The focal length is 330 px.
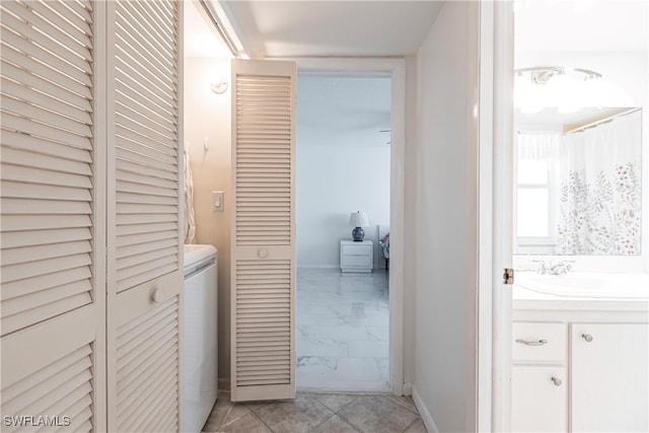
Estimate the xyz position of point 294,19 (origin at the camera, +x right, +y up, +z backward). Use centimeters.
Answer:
(-16, 108, -181)

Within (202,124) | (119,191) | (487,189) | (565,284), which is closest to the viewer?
(119,191)

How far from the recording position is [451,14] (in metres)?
1.56

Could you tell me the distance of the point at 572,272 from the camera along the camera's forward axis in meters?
2.04

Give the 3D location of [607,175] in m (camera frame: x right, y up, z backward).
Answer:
(1.79, 0.26, -2.08)

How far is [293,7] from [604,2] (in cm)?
153

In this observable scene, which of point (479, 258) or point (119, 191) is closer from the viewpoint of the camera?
point (119, 191)

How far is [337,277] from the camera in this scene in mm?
6156

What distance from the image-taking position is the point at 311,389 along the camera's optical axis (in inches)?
87.7

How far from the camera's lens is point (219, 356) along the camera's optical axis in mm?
2240

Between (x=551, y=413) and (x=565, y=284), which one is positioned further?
(x=565, y=284)

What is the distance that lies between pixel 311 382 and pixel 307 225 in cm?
477

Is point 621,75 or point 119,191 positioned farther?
point 621,75

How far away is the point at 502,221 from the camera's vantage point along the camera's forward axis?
1.27 meters

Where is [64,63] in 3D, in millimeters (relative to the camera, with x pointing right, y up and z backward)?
(-526, 309, -667)

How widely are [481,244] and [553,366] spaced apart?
0.72m

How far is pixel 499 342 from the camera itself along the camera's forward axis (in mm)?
1270

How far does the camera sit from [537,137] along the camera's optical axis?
2.14 m

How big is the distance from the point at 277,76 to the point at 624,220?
2.33 metres

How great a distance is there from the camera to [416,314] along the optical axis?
7.19 ft

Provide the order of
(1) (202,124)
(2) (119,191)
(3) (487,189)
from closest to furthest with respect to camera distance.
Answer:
(2) (119,191) → (3) (487,189) → (1) (202,124)

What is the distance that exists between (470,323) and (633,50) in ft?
6.64

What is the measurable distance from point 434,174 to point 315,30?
1082mm
